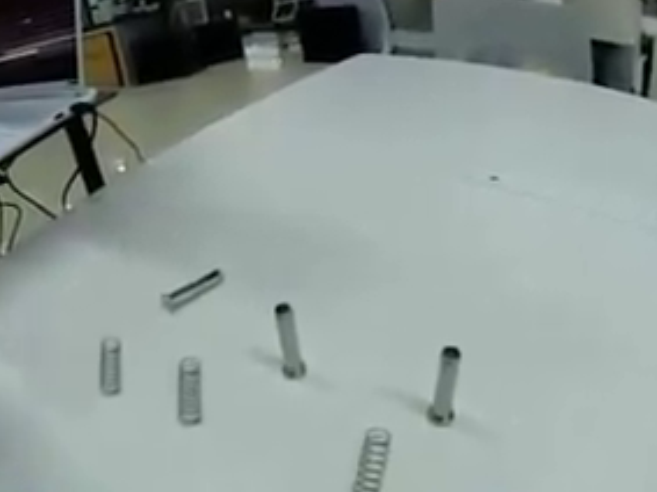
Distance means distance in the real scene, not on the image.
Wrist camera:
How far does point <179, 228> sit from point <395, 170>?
0.268 meters

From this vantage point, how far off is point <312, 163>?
0.640 meters

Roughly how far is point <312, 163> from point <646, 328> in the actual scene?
0.445 meters

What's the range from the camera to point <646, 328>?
0.344 meters

